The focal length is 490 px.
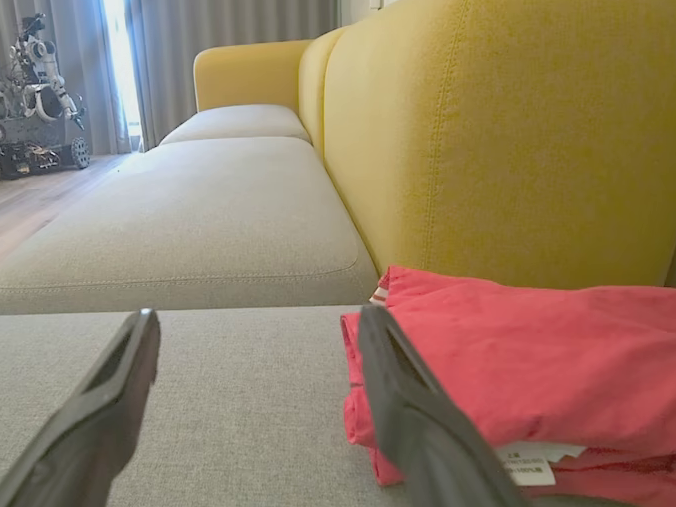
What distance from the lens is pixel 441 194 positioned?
57.0 cm

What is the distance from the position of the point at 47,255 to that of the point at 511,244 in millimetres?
595

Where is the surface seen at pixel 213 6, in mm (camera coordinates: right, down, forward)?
(-863, -1715, 3412)

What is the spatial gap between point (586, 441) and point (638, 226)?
0.442m

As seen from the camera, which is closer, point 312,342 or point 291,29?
point 312,342

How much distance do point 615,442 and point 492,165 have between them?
373 mm

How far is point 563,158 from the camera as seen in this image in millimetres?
555

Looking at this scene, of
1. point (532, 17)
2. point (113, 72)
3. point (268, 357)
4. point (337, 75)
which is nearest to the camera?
point (268, 357)

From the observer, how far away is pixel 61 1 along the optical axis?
3.219 m

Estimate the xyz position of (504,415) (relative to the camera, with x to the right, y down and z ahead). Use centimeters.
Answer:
(7.0, 7.0, 22.1)

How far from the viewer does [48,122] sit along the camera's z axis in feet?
9.931

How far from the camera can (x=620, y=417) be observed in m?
0.228

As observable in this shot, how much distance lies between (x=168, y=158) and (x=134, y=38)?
2656mm

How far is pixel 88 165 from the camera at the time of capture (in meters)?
3.167

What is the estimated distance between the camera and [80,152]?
3115 mm

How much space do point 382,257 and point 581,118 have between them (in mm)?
276

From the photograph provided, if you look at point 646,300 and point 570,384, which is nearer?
point 570,384

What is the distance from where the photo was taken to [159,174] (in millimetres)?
1041

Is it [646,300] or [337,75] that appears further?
[337,75]

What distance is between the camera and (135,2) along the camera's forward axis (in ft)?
10.880

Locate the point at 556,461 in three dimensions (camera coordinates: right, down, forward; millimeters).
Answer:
(98, 95, 236)

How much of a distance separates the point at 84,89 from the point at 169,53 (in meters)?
0.680

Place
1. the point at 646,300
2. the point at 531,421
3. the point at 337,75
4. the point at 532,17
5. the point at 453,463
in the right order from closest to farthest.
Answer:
the point at 453,463 → the point at 531,421 → the point at 646,300 → the point at 532,17 → the point at 337,75
